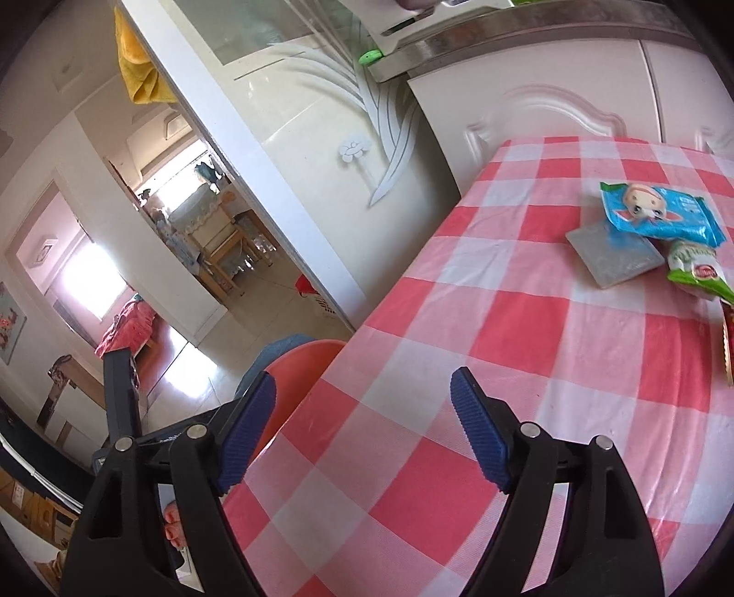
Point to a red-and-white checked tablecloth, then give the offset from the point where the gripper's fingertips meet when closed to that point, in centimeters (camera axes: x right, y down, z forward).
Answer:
(505, 322), offset (9.1, -2.2, 3.6)

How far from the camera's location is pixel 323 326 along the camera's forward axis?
4.324 ft

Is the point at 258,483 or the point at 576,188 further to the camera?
the point at 576,188

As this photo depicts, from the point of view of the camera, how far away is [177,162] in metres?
3.77

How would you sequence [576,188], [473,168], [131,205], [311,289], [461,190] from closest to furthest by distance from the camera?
1. [576,188]
2. [473,168]
3. [461,190]
4. [311,289]
5. [131,205]

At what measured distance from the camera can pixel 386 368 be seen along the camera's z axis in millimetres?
194

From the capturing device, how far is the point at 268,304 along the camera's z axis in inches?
71.54

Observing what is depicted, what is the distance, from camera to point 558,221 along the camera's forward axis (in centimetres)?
19.2

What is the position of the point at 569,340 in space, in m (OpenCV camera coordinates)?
(0.120, 0.023, 0.130)

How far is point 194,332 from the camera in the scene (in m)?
2.05

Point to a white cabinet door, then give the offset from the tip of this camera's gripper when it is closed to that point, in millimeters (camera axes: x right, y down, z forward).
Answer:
(542, 115), offset (257, -302, 150)

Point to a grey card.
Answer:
[615,262]

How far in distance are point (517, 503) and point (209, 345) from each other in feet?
7.37

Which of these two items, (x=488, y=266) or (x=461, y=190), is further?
(x=461, y=190)

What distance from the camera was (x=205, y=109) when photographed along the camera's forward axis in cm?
25.8

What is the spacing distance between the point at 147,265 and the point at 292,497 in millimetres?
2273

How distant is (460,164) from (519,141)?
13.9 centimetres

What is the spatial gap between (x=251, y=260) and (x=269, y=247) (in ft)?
0.68

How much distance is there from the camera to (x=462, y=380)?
0.10 metres

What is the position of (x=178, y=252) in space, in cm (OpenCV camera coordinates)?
(-151.2, -38.2, 191.8)
